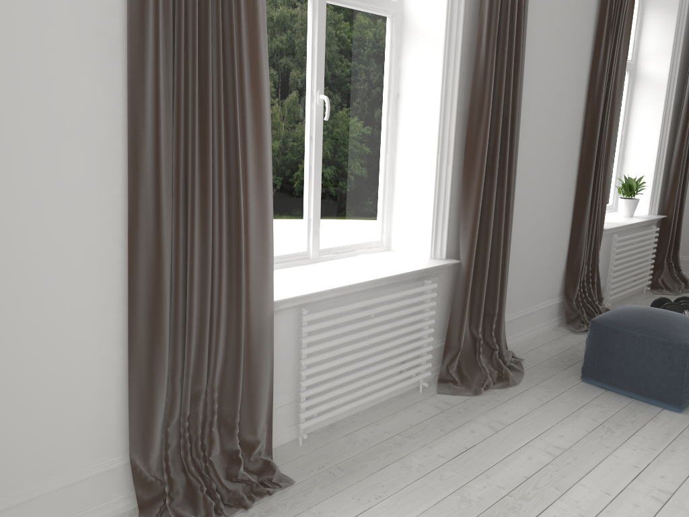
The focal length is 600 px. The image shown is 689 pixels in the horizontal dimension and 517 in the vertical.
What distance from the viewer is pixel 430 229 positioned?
3.14 meters

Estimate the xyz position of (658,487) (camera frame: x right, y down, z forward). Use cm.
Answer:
(124, 90, 236)

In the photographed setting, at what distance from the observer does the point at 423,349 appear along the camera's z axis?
3.03m

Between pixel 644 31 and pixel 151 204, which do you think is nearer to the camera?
pixel 151 204

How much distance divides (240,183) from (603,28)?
9.91 ft

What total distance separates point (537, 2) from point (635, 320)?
1854 millimetres

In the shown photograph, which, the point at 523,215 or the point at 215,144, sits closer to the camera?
the point at 215,144

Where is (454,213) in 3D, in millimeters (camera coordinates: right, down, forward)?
(588, -243, 3191)

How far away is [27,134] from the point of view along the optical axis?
168cm

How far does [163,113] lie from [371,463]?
158cm

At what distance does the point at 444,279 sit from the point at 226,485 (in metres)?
1.62

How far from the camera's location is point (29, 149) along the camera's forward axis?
5.55 feet

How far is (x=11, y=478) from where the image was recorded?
1820 millimetres

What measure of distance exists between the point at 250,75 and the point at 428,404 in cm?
182

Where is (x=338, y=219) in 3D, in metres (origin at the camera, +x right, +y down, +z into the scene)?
(-0.03, -0.20, 3.09)

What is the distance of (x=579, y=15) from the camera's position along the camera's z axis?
12.3ft

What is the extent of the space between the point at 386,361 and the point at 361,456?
1.65 feet

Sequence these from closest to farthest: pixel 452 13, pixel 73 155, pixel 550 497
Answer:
pixel 73 155 → pixel 550 497 → pixel 452 13

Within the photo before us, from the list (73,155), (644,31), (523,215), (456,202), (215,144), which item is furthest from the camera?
(644,31)

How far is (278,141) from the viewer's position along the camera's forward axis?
108 inches

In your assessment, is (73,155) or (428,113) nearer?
(73,155)

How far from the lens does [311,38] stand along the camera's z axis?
2.74 m

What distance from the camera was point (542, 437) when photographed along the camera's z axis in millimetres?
2710
